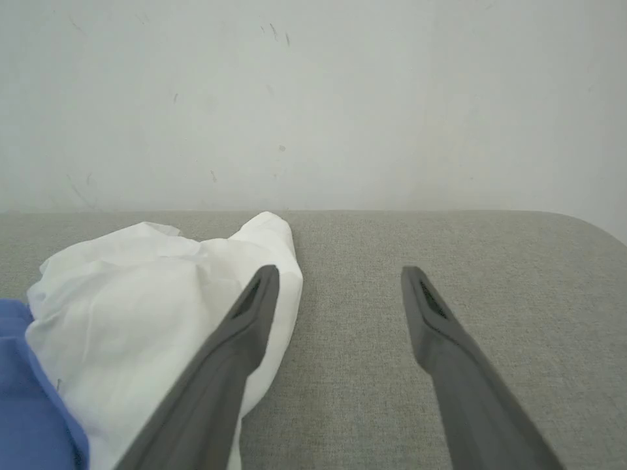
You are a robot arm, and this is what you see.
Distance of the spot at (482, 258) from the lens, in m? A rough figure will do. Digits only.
0.31
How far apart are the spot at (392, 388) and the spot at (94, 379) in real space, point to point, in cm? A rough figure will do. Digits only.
15
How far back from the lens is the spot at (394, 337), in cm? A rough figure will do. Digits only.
22
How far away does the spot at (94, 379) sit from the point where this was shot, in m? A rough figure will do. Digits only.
0.13
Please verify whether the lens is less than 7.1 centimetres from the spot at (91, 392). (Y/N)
N
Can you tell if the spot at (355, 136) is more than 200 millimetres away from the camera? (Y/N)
Y
